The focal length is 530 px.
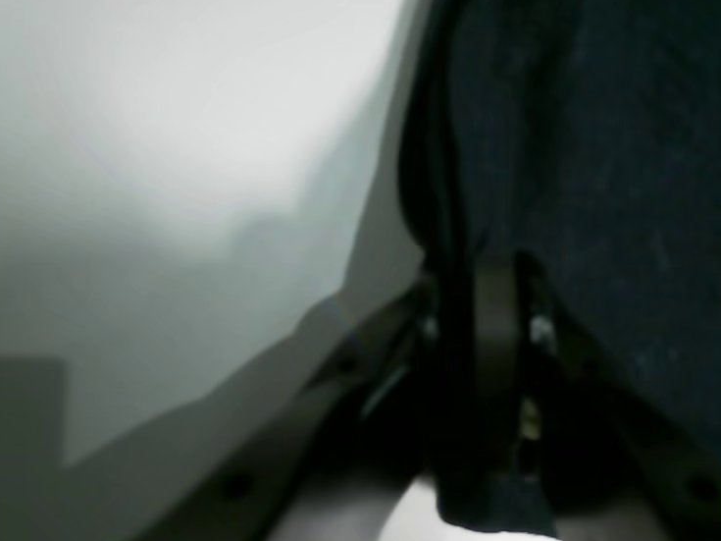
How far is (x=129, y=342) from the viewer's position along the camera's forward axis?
122 millimetres

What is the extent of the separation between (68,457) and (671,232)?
14.3cm

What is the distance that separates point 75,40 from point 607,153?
0.378 feet

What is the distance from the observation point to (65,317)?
12.1 cm

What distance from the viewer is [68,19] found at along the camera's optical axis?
12.0cm

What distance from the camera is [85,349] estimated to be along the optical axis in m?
0.12

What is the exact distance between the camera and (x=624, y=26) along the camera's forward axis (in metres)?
0.12

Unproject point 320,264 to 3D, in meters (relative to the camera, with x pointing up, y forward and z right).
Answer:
(0.001, 0.124, -0.008)

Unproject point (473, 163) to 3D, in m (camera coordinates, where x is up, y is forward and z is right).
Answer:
(0.024, 0.116, 0.025)

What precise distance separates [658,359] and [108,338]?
4.89 inches

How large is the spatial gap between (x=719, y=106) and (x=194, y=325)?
136 millimetres

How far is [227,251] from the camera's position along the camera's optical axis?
0.401 ft

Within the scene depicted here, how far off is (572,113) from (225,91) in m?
0.08

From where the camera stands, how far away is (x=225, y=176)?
122 millimetres

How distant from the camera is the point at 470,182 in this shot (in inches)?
4.55

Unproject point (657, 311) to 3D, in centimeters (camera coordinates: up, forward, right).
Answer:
(-1.0, 12.0, 7.3)

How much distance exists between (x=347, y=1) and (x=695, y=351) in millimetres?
118

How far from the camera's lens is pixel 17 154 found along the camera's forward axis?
0.393 feet
